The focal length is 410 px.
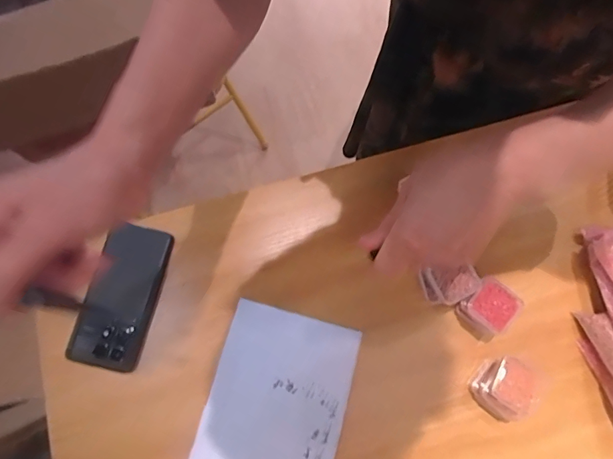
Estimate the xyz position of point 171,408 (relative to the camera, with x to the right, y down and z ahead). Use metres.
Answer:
(-0.145, 0.192, 0.453)

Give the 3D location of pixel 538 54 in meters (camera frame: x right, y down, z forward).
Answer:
(0.220, -0.166, 0.382)

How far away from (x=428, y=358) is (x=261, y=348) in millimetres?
188

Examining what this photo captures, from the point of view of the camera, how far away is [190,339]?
0.467 m

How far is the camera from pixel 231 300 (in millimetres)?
479

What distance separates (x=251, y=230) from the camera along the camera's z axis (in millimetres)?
499

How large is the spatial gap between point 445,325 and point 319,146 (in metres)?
1.002

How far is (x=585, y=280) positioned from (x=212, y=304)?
1.417 ft

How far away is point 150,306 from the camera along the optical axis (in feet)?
1.586

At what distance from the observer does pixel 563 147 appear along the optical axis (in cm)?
25.8

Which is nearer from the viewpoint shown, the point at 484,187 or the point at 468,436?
the point at 484,187

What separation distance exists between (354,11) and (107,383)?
4.389ft

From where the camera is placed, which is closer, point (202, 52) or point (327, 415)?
point (202, 52)

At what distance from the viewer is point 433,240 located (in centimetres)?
28.1

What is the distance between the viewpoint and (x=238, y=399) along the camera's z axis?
0.457 m

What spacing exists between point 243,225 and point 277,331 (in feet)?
0.431

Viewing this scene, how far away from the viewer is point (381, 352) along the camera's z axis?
18.21 inches

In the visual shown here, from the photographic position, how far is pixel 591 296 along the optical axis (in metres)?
0.463

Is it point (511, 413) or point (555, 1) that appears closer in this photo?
point (555, 1)

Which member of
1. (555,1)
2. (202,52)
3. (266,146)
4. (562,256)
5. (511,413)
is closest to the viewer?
(555,1)

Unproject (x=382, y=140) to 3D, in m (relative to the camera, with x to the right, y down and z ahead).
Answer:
(0.129, -0.152, 0.700)

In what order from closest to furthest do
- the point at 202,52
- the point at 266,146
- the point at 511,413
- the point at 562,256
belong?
the point at 202,52 → the point at 511,413 → the point at 562,256 → the point at 266,146

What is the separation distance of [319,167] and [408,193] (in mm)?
1095
